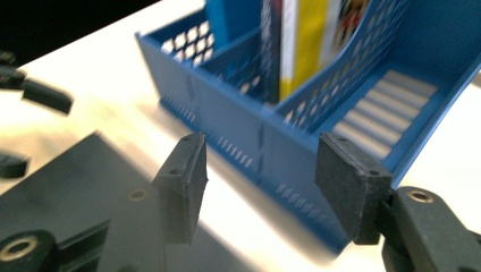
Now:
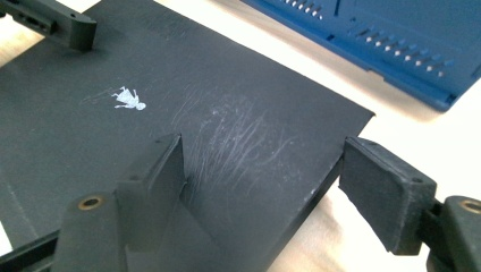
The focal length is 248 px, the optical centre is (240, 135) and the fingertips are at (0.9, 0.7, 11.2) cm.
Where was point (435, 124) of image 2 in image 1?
[330, 270]
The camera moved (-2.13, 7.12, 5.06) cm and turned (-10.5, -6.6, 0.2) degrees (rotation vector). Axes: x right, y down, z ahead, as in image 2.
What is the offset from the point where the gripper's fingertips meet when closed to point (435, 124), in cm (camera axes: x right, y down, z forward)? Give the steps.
Same point in image 1: (330, 270)
Lens distortion: small
Corrected for the turn = (330, 270) rotated by (10.5, 6.6, -0.2) degrees = (356, 220)
Disparity in y = 220 - 124 = 96 px
Pixels from centre = 220 - 135 = 85 px
Depth = (focal length * move down - pixels from centre * move ahead) / disparity = (248 * 7.12 - 85 * 5.06) / 96 = (1765.76 - 430.1) / 96 = 1335.66 / 96 = 13.9 cm
Right of the camera ≈ 11.1 cm
Down from the camera ≈ -0.7 cm
Offset = (right, down, depth) - fingertips = (11.1, -0.7, 13.9) - (0.9, 0.7, 11.2) = (10.2, -1.4, 2.7) cm
Between the fingers? no
